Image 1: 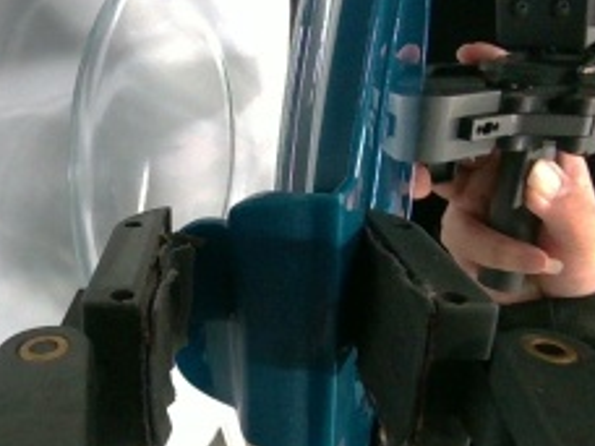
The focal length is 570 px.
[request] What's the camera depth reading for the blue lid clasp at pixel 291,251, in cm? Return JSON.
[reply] {"value_cm": 9.6}
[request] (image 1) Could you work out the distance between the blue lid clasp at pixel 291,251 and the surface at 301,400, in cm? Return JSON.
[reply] {"value_cm": 2.8}
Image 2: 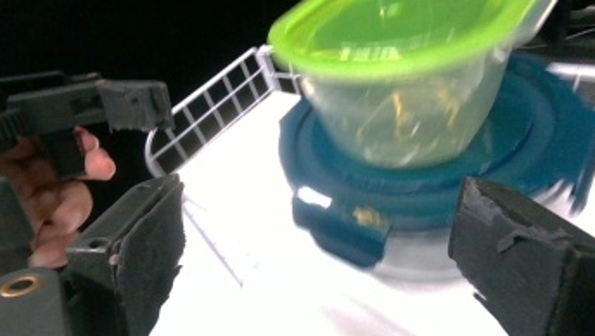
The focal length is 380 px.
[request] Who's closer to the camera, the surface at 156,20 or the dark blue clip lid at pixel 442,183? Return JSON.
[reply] {"value": "dark blue clip lid at pixel 442,183"}
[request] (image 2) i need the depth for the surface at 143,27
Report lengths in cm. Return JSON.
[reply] {"value_cm": 113.6}
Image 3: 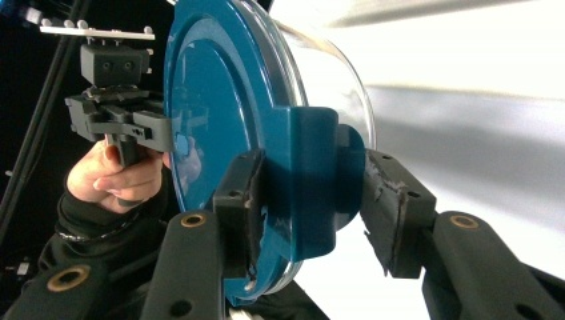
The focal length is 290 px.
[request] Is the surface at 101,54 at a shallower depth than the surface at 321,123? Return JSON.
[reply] {"value": false}
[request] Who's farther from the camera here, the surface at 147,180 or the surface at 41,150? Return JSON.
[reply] {"value": "surface at 41,150"}
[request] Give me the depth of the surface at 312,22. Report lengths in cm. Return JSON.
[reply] {"value_cm": 49.0}
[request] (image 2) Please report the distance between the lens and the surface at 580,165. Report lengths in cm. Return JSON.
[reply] {"value_cm": 15.4}
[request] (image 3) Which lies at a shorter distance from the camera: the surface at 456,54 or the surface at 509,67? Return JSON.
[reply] {"value": "surface at 509,67"}
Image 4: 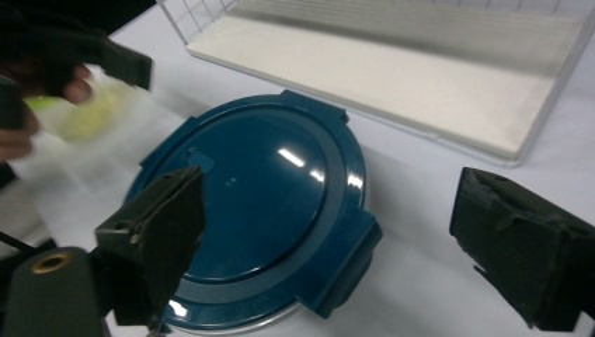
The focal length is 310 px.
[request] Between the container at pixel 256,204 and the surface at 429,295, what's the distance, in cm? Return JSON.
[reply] {"value_cm": 11.2}
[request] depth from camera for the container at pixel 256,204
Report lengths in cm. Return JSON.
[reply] {"value_cm": 16.2}
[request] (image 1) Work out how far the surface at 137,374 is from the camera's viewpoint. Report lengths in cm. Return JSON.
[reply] {"value_cm": 7.3}
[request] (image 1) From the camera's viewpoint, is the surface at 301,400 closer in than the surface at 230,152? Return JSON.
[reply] {"value": true}
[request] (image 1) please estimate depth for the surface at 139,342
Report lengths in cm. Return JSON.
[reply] {"value_cm": 7.2}
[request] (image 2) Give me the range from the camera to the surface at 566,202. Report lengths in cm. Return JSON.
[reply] {"value_cm": 15.2}
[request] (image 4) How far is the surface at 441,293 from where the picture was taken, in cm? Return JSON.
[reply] {"value_cm": 17.3}
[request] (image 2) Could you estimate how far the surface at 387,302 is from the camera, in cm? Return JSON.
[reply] {"value_cm": 39.5}
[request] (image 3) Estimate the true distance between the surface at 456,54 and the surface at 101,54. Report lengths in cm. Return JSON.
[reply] {"value_cm": 31.4}
